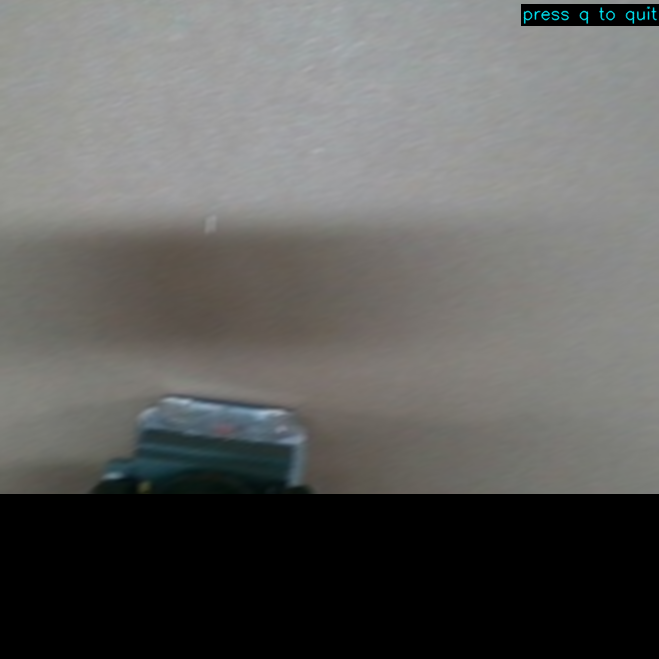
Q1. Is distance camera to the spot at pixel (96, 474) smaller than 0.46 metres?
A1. yes

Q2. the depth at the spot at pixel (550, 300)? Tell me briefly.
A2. Looks like 0.202 metres.

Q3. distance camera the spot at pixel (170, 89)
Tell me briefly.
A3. Somewhere near 0.188 metres.

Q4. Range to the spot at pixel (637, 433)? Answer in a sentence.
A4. The spot at pixel (637, 433) sits about 0.207 metres away.

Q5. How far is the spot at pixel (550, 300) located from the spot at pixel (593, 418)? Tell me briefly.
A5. Close to 0.032 metres.

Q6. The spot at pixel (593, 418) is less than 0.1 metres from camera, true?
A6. no

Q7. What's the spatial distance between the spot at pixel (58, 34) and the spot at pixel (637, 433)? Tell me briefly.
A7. Roughly 0.173 metres in a straight line.

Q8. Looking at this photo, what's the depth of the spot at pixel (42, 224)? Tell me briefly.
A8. Close to 0.188 metres.

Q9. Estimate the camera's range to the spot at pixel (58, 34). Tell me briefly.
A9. 0.184 metres.

